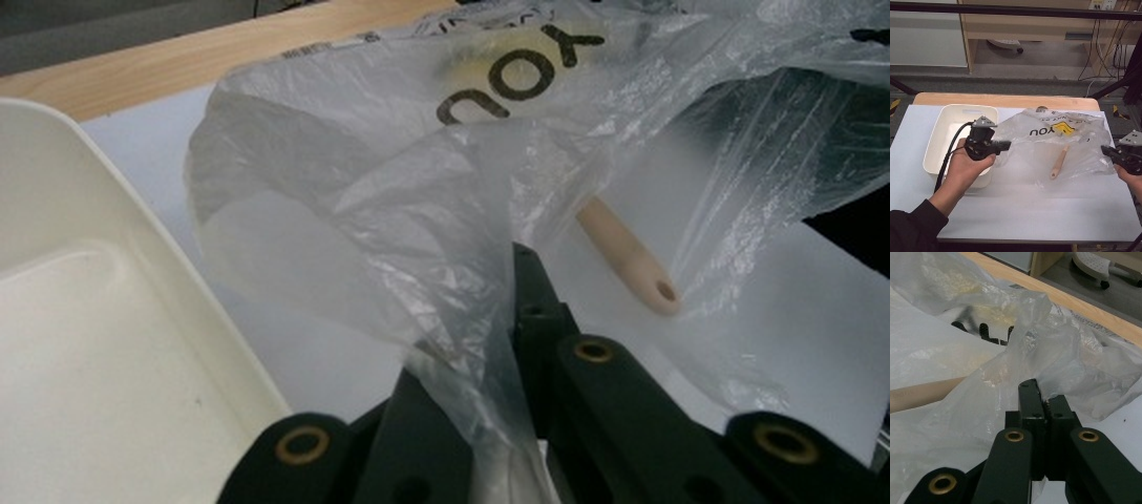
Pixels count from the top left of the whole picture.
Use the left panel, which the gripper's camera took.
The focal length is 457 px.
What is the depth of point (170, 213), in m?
0.278
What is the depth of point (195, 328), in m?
0.222
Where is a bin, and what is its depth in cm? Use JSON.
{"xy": [93, 356], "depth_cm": 22.1}
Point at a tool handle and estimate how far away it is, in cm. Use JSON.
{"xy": [628, 261], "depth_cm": 31.9}
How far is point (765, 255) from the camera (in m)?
0.368
